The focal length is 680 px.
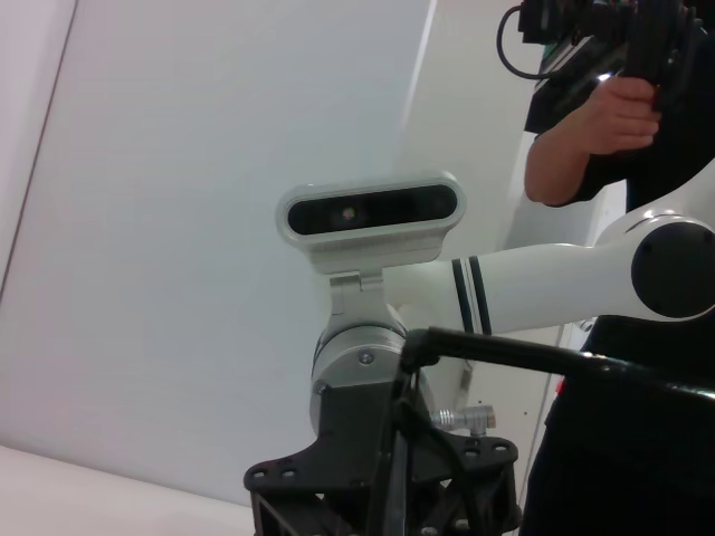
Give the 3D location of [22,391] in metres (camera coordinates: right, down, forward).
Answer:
(-0.356, 0.131, 0.747)

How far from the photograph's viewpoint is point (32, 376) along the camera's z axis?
74.8 centimetres

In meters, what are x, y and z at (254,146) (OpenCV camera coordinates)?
(-0.109, -0.141, 0.770)

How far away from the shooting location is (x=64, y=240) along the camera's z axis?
75.5cm

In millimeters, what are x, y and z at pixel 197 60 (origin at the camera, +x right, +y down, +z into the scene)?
(-173, -238, 774)

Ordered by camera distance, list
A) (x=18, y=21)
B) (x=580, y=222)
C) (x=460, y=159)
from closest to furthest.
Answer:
(x=18, y=21)
(x=460, y=159)
(x=580, y=222)

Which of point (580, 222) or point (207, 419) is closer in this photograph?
point (207, 419)

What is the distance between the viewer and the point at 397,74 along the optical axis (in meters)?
0.788

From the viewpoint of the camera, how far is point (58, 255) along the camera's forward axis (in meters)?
0.754

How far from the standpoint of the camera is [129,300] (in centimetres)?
75.3

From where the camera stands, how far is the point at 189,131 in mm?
768

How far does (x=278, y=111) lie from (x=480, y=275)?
1.284ft

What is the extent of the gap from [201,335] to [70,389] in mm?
152

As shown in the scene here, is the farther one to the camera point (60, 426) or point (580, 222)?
point (580, 222)

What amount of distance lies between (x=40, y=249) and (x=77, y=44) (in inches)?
9.21

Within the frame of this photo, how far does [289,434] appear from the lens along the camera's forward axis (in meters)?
0.754

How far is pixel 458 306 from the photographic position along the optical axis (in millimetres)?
472

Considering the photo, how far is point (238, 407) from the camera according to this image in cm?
75.2

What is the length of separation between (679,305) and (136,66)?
2.003ft

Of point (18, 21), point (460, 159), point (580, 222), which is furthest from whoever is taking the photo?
point (580, 222)

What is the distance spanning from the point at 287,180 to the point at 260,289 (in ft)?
0.420

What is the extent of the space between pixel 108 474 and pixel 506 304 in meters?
0.500

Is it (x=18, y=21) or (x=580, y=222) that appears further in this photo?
(x=580, y=222)
